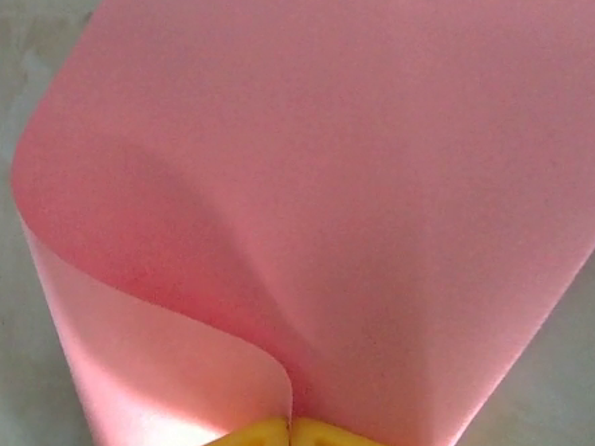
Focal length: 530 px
i need the depth for the point at (x=224, y=82)
Measure in m. Roughly is fine.
=> 0.09
Does the gap between the lens and the point at (x=529, y=308) exceed 0.04 metres?
=> Yep
I need to know which is nearer the camera, the point at (x=167, y=259) or the point at (x=582, y=65).
=> point at (x=582, y=65)
Can you tell me whether the point at (x=306, y=374) or the point at (x=71, y=83) is closer to the camera?
=> point at (x=306, y=374)
Work out how far the point at (x=267, y=102) is from the camera's viewpoint. Measure in m. Roughly is fine.
=> 0.09
